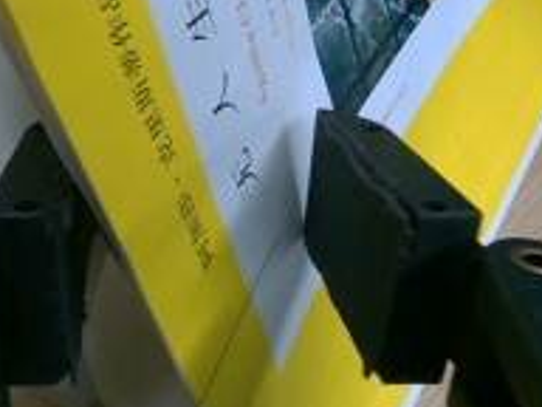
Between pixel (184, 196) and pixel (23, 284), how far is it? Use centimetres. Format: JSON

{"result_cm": 3.2}

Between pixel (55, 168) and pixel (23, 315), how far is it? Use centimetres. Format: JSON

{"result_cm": 2.1}

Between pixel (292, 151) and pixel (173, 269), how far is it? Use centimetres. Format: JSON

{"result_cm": 3.8}

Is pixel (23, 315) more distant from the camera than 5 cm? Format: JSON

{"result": true}

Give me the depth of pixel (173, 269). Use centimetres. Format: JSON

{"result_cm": 9.7}

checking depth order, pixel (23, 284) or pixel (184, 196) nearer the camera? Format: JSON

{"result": "pixel (23, 284)"}

